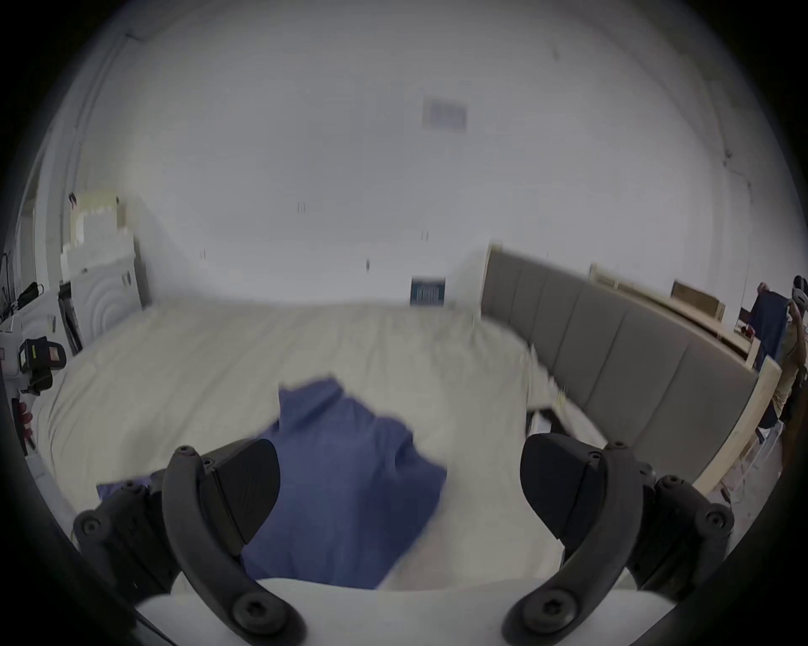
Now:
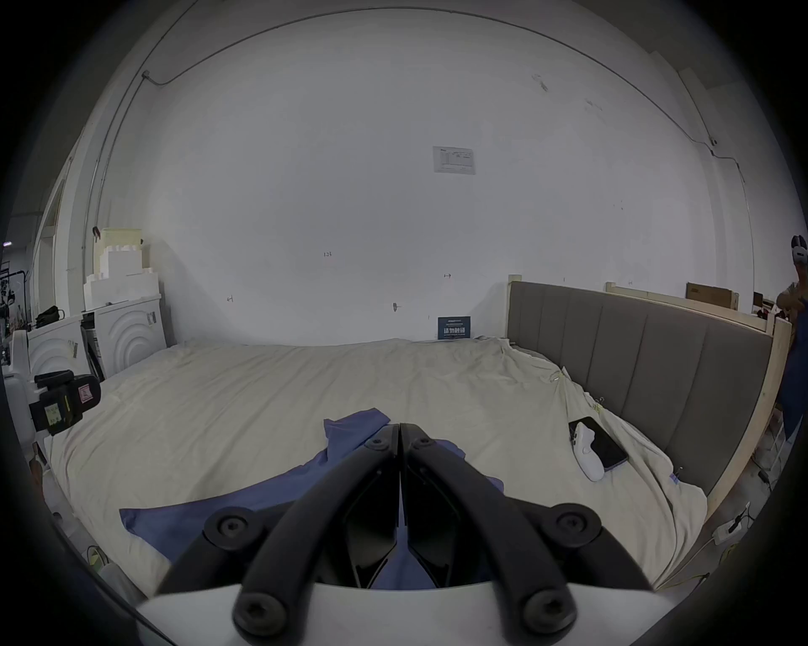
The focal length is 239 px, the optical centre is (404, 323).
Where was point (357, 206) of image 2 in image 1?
[335, 159]
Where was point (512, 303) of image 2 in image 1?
[489, 271]
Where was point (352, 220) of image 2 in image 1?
[329, 174]
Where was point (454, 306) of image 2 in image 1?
[429, 267]
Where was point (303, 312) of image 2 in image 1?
[274, 269]
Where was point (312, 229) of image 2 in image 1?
[287, 183]
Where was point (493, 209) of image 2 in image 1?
[481, 173]
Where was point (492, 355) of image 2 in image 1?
[461, 325]
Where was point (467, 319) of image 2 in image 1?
[442, 282]
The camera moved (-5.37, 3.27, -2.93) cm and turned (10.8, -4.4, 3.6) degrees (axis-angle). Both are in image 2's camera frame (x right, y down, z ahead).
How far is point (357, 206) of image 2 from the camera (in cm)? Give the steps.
In image 1: (335, 159)
Lens distortion: too large to triangulate
Depth by eye ≈ 110.8 cm
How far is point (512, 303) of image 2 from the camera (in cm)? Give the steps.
In image 1: (489, 271)
Lens distortion: small
Without the rotation = (489, 271) rotated by (-10.8, 4.4, -3.6) degrees = (506, 310)
Shift in y = 310 - 303 = 7 px, too small to triangulate
Depth by eye ≈ 109.1 cm
